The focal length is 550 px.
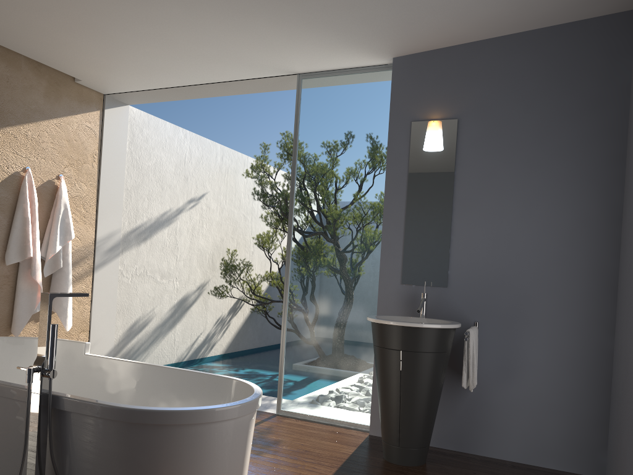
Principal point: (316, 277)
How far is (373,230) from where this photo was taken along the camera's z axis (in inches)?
177

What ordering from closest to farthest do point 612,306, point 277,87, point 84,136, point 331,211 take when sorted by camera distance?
point 612,306 < point 331,211 < point 277,87 < point 84,136

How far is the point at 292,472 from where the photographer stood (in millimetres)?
3425

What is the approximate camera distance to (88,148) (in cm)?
561

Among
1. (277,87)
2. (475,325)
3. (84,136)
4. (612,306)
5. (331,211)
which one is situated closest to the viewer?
(612,306)

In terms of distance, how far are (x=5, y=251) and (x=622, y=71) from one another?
508 centimetres

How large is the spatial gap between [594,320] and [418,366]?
1269 mm

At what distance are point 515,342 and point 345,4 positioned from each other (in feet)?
8.48

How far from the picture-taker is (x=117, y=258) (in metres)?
6.05

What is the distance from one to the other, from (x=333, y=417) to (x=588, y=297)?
2.19m

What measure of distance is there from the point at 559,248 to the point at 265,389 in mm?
3491

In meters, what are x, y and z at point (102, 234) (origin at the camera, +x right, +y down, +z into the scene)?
(-2.28, -0.46, 5.83)

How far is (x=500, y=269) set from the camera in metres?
3.97

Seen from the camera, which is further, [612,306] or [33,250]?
[33,250]

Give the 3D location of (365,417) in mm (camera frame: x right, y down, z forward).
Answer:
(403, 1154, 4489)

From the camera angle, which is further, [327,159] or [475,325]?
[327,159]

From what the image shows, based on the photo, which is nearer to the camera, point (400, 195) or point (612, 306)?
point (612, 306)

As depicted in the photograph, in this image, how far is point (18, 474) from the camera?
2.35m

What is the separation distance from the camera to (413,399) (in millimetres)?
3594

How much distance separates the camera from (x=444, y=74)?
417cm

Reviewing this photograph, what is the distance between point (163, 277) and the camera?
677cm

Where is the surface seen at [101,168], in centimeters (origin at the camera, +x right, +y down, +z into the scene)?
(-227, -115, 577)

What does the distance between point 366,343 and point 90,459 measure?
2552 mm
